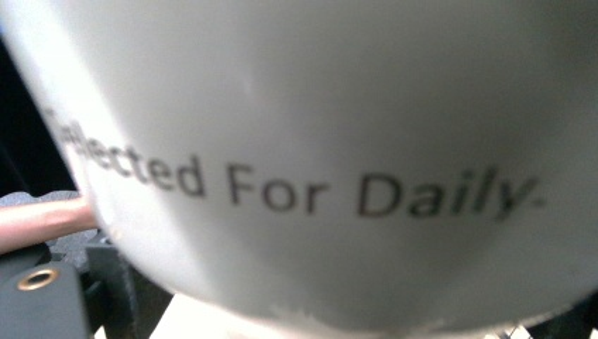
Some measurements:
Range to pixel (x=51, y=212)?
Approximately 0.398 meters.

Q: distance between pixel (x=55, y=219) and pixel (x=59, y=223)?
Somewhere around 0.007 meters.

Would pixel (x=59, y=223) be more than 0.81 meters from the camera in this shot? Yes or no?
No.

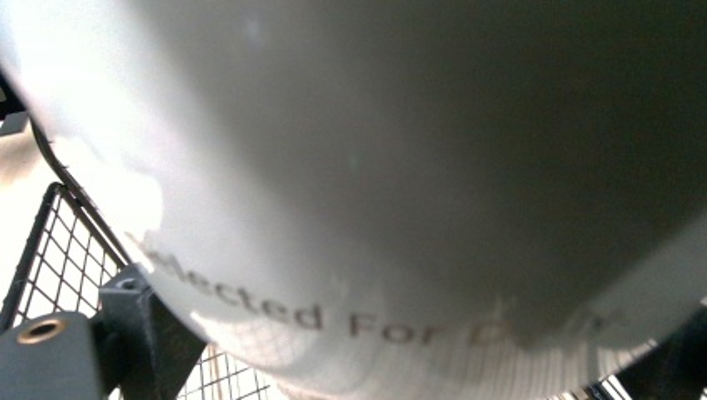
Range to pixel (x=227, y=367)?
Approximately 0.192 meters.

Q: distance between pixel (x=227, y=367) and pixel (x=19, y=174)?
Somewhere around 0.291 meters.

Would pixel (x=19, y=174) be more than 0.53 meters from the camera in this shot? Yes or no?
No.

